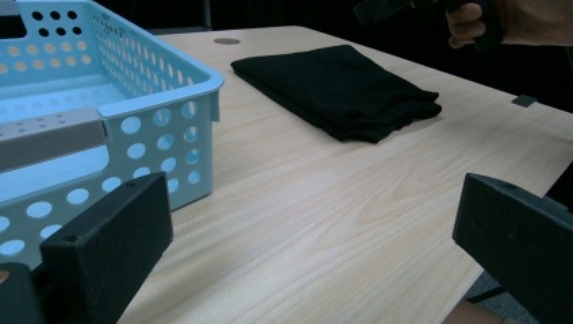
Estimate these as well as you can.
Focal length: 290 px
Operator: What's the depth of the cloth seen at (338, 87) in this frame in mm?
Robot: 344 millimetres.
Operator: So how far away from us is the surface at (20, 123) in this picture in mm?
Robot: 107 millimetres.
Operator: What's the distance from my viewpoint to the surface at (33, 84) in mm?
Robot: 319 millimetres.
